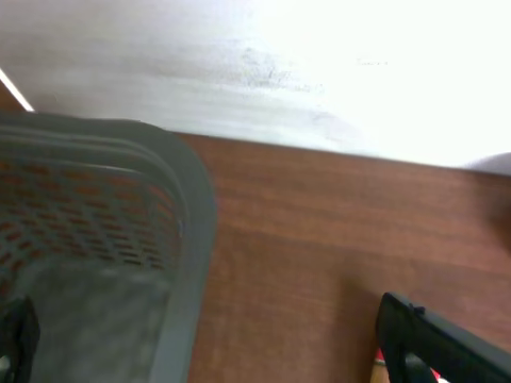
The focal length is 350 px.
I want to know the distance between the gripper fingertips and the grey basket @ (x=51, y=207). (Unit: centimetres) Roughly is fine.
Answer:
28 centimetres
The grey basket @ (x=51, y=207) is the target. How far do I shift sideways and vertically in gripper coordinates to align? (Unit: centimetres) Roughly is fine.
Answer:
15 centimetres left, 9 centimetres down
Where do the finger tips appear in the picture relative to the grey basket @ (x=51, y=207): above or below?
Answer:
below
